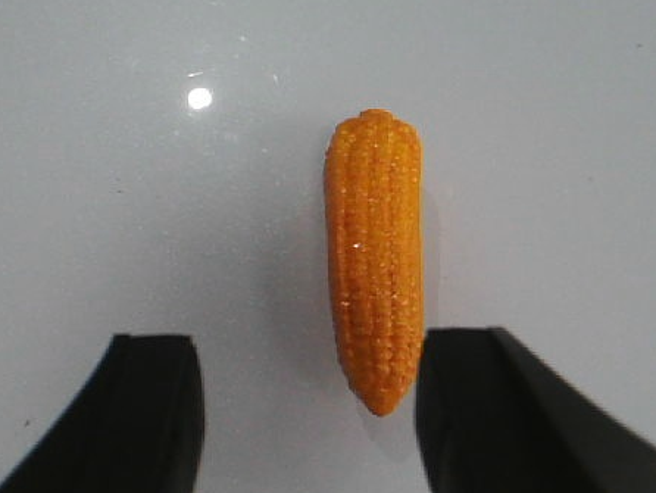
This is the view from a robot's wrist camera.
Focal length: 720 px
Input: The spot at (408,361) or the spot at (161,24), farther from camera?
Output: the spot at (161,24)
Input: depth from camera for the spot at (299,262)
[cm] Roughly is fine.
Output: about 36 centimeters
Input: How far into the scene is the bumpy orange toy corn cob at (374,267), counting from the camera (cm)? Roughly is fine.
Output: about 31 centimeters
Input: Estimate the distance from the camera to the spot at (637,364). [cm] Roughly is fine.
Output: about 34 centimeters
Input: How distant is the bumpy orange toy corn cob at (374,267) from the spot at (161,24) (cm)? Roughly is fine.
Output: about 20 centimeters
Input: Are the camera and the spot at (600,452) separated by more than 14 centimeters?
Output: no
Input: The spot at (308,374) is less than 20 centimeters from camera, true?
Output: no
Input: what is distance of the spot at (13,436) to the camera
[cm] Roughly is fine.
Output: about 34 centimeters
